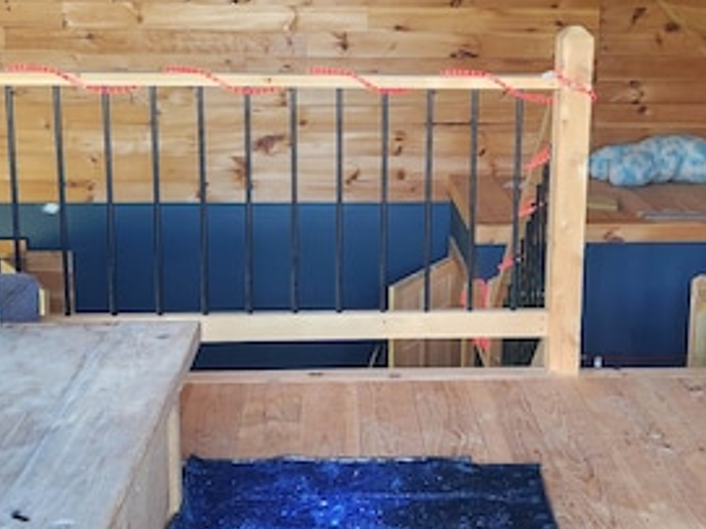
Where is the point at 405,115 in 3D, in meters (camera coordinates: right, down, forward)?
(0.28, -0.80, 5.95)

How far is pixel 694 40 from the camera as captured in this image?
5.72 m

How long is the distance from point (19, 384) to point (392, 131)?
4.06 metres

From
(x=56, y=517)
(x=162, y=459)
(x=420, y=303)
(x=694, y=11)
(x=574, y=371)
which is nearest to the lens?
(x=56, y=517)

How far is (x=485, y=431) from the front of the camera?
9.67 ft

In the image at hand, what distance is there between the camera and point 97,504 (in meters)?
1.65

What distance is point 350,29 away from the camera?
564 centimetres

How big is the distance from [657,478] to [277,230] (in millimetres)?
3922

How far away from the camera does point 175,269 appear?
255 inches

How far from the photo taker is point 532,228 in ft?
16.6

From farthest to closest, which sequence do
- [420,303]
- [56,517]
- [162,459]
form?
[420,303] > [162,459] > [56,517]

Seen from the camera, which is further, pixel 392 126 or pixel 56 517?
pixel 392 126

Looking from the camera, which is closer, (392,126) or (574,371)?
(574,371)

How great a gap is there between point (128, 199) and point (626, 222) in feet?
8.94

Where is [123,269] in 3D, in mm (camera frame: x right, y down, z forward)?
(-1293, 24, 6421)

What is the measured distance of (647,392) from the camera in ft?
10.5

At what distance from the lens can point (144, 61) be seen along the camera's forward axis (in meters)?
5.72

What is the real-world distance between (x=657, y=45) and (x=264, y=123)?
2.14 meters

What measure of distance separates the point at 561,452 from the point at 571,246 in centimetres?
67

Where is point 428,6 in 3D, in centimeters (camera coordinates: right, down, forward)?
(39, -131, 559)

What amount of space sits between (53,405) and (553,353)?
1705 millimetres

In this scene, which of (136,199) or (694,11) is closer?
(694,11)

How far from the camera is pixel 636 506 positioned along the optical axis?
2546mm
